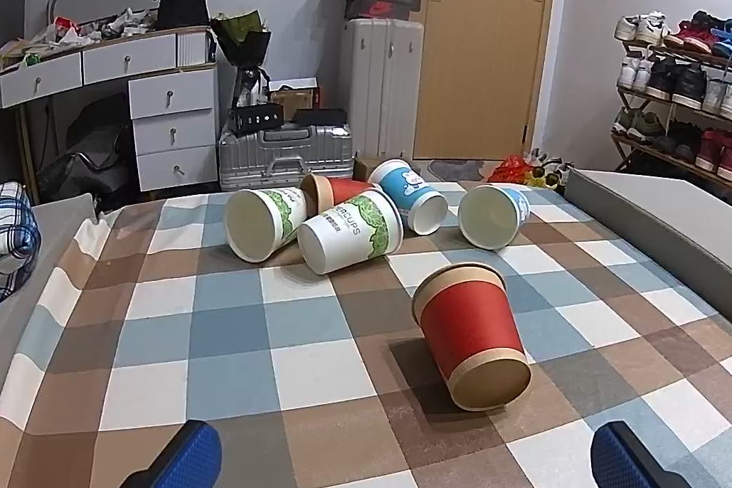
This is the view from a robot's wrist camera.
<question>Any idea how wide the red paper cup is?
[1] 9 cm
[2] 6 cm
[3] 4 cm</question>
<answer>[2]</answer>
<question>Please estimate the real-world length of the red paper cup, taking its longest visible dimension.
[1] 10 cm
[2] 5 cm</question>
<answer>[1]</answer>
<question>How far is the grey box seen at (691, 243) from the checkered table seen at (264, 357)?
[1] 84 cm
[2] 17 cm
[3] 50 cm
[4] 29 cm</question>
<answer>[3]</answer>
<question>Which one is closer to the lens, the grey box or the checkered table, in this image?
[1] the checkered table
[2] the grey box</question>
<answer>[1]</answer>
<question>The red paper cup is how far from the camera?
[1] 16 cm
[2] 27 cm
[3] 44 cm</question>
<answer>[2]</answer>
